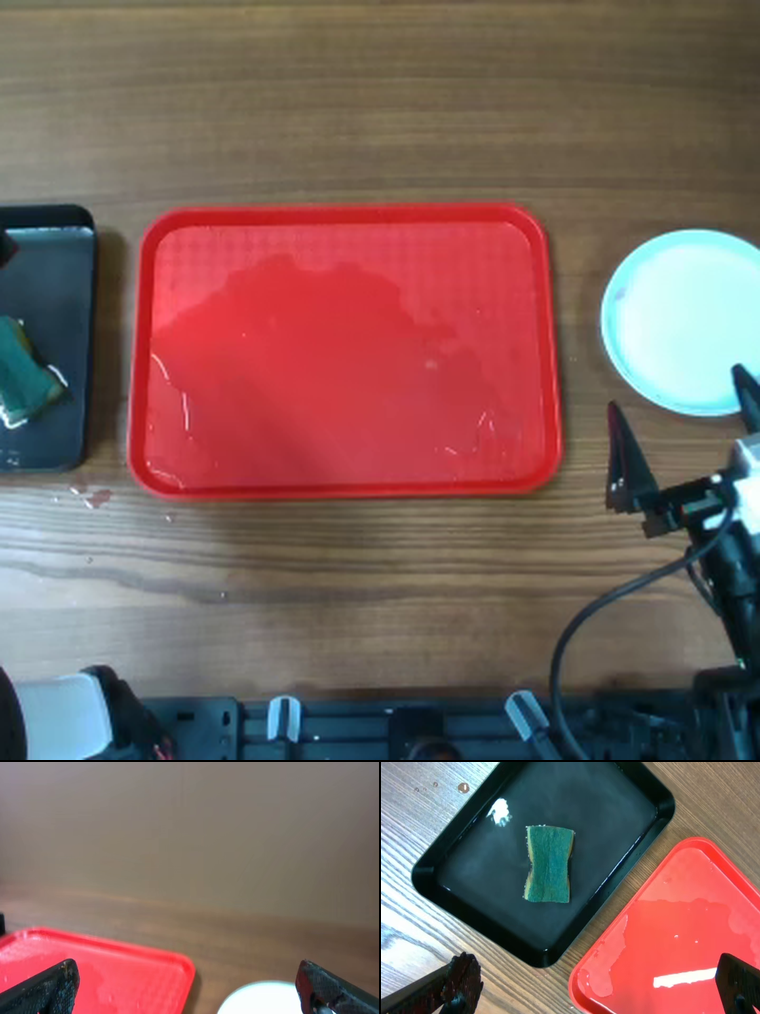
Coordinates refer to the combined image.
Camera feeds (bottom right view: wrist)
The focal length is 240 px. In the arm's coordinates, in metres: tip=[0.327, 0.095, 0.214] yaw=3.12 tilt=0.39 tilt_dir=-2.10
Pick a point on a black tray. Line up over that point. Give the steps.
Black tray: at (540, 931)
Where the gripper would land: (565, 890)
Offset right in the image ≈ -0.033 m
Offset up in the image ≈ -0.058 m
Image right, in the arm's axes = (cos(yaw), sin(yaw)) = (cos(3.12), sin(3.12)) = (-1.000, 0.022)
Image up, in the arm's axes = (-sin(yaw), cos(yaw)) = (-0.022, -1.000)
Move = offset right × image right + offset up × image up = -0.033 × (-1.000, 0.022) + (-0.058) × (-0.022, -1.000) = (0.034, 0.057) m
Goal = tip + move = (0.327, 0.095) + (0.034, 0.057) = (0.361, 0.152) m
Length of the move = √(0.034² + 0.057²) = 0.066 m
Lined up before moving (within 0.02 m)? 0.066 ≥ 0.02, so no
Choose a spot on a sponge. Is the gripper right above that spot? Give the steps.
Sponge: at (548, 863)
Where the gripper would land: (565, 890)
Offset right in the image ≈ -0.021 m
Offset up in the image ≈ 0.033 m
Image right, in the arm's axes = (cos(yaw), sin(yaw)) = (cos(3.12), sin(3.12)) = (-1.000, 0.022)
Image up, in the arm's axes = (-sin(yaw), cos(yaw)) = (-0.022, -1.000)
Move = offset right × image right + offset up × image up = -0.021 × (-1.000, 0.022) + 0.033 × (-0.022, -1.000) = (0.020, -0.033) m
Goal = tip + move = (0.327, 0.095) + (0.020, -0.033) = (0.347, 0.062) m
Length of the move = √(0.020² + (-0.033)²) = 0.039 m
Lined up (within 0.02 m)? 0.039 ≥ 0.02, so no
